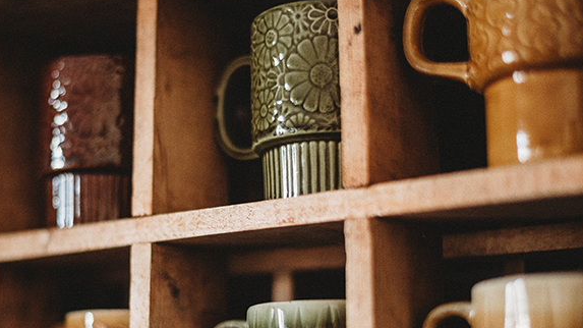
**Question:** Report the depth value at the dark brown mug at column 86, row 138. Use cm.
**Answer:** 83.9 centimeters

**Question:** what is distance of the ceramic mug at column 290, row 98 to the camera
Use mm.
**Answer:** 746 millimeters

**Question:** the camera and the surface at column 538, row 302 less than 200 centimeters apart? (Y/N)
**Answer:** Y

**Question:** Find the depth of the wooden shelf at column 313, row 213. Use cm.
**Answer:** 71.0 centimeters

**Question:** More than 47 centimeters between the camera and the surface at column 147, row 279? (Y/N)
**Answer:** Y

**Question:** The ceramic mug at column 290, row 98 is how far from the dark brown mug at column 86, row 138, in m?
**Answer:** 0.178 meters

